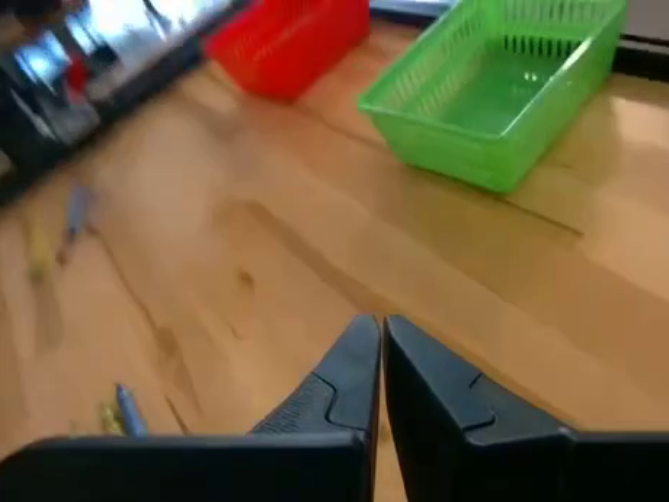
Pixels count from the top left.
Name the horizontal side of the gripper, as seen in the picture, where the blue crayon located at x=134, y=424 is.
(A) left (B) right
A
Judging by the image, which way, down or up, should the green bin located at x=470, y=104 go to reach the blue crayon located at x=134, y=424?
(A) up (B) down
B
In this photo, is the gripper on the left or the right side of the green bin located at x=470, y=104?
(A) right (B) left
B
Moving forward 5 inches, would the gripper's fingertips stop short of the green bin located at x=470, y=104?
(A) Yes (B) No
A
